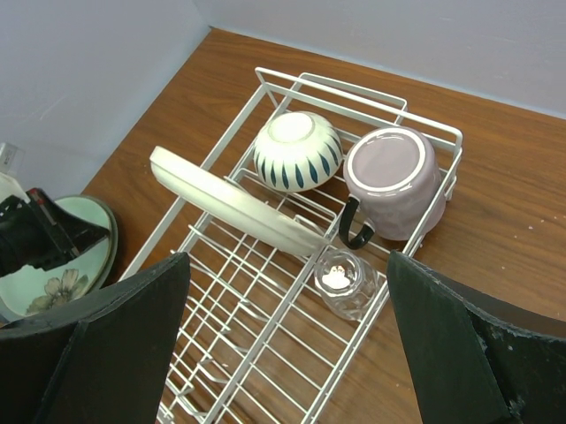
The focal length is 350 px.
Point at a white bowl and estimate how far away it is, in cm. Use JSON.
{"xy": [297, 155], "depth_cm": 39.5}
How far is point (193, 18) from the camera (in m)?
0.714
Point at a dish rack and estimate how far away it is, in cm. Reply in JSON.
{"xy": [262, 355], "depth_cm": 41.6}
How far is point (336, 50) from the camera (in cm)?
56.2
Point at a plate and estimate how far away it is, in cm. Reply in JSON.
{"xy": [226, 202], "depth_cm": 25.7}
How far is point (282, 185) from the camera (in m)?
0.415
